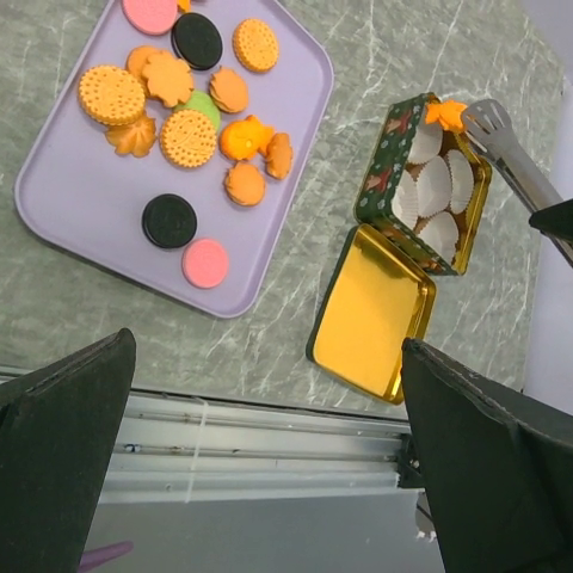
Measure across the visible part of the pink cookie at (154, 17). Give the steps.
Real size ≈ 4.0 cm
Edges: (127, 17), (176, 17)
Apparent size = 176 - 127 = 49 px
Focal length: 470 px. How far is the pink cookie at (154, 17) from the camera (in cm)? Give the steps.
Distance from the camera = focal length · real size / apparent size = 470 · 4.0 / 49 = 38.4 cm
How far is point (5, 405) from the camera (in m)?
0.086
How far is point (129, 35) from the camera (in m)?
0.377
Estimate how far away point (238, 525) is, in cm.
45.6
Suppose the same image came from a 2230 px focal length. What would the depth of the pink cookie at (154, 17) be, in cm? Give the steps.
Distance from the camera = focal length · real size / apparent size = 2230 · 4.0 / 49 = 182.0 cm
